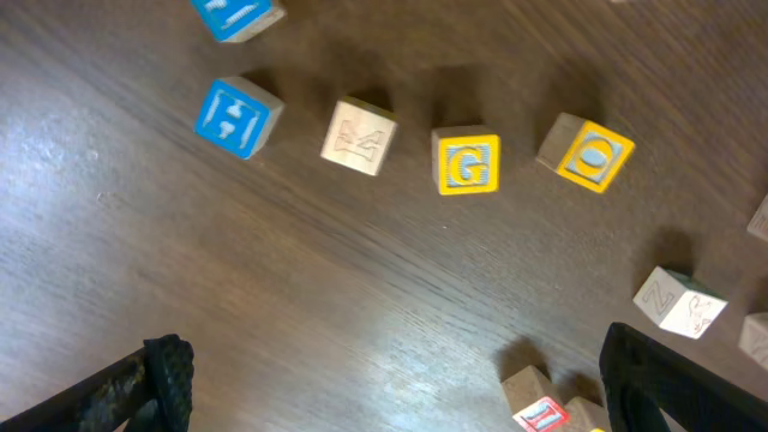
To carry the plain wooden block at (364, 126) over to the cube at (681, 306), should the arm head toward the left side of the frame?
no
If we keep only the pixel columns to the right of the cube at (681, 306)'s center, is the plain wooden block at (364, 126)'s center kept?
no
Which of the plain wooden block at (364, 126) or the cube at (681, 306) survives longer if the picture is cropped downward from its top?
the cube
